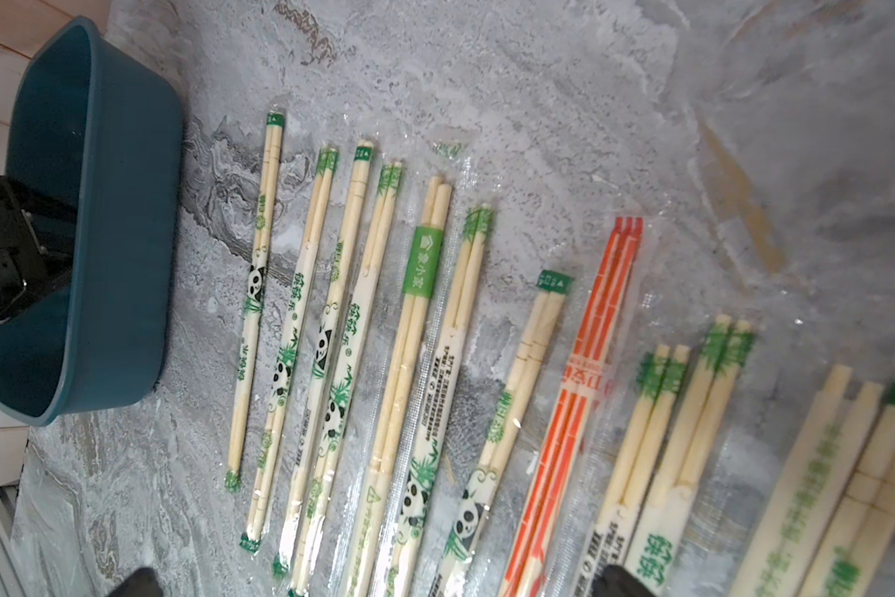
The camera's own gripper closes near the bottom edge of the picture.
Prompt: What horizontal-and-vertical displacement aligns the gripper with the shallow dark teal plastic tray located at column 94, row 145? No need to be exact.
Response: 17 centimeters to the left / 6 centimeters up

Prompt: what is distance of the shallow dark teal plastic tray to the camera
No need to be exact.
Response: ~26 centimeters

